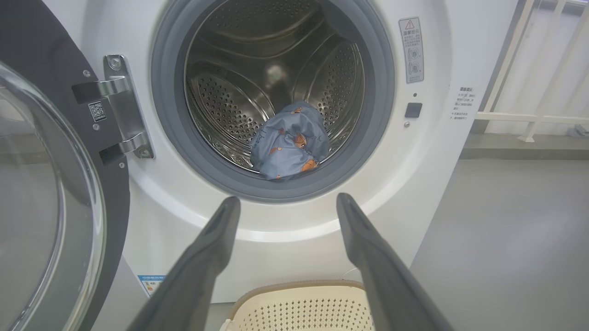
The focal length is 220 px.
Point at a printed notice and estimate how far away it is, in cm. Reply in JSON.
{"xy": [410, 26], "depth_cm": 27.5}
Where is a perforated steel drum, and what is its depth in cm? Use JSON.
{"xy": [270, 60], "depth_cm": 60.1}
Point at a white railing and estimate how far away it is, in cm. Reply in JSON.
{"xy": [536, 104], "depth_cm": 132.6}
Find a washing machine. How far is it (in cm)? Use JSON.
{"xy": [146, 83], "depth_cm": 28.3}
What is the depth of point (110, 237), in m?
0.267
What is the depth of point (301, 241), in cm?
42.4
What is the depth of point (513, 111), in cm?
136.1
